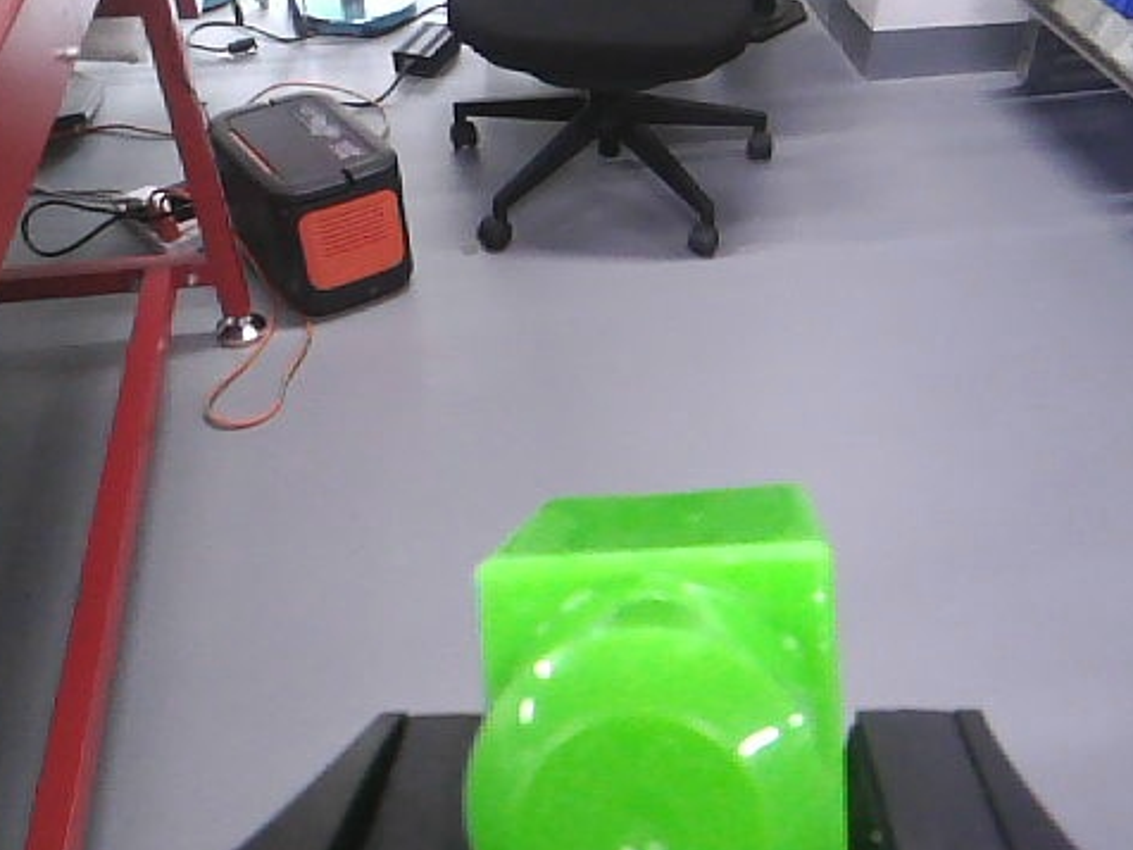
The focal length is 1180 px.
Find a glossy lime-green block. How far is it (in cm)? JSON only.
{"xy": [658, 786], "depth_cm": 8.6}
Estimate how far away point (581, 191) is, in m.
2.258
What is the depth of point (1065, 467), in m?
1.733
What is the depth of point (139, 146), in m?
2.356
